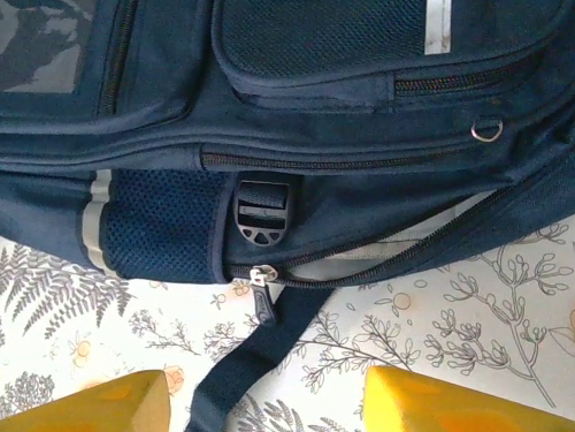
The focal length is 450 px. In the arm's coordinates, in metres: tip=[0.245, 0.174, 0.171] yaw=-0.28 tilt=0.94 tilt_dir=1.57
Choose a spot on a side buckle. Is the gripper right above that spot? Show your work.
Side buckle: at (259, 216)
Spot straight below the gripper: (375, 414)
Error right in the picture ≈ -0.041 m
Error up in the picture ≈ 0.095 m
Picture right, in the arm's axes = (cos(yaw), sin(yaw)) = (cos(-0.28), sin(-0.28)) = (0.961, -0.276)
Picture up, in the arm's axes = (-sin(yaw), cos(yaw)) = (0.276, 0.961)
Move = error right × picture right + error up × picture up = -0.041 × (0.961, -0.276) + 0.095 × (0.276, 0.961) = (-0.013, 0.103) m
Target = tip + move = (0.245, 0.174) + (-0.013, 0.103) = (0.232, 0.277) m
Distance to move = √((-0.013)² + 0.103²) = 0.104 m
Lined up (within 0.02 m)? 0.104 ≥ 0.02, so no
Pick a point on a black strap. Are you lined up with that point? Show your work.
Black strap: at (246, 385)
Spot straight below the gripper: (375, 414)
Error right in the picture ≈ -0.065 m
Error up in the picture ≈ 0.017 m
Picture right, in the arm's axes = (cos(yaw), sin(yaw)) = (cos(-0.28), sin(-0.28)) = (0.961, -0.276)
Picture up, in the arm's axes = (-sin(yaw), cos(yaw)) = (0.276, 0.961)
Move = error right × picture right + error up × picture up = -0.065 × (0.961, -0.276) + 0.017 × (0.276, 0.961) = (-0.058, 0.034) m
Target = tip + move = (0.245, 0.174) + (-0.058, 0.034) = (0.187, 0.208) m
Distance to move = √((-0.058)² + 0.034²) = 0.067 m
Lined up (within 0.02 m)? 0.067 ≥ 0.02, so no
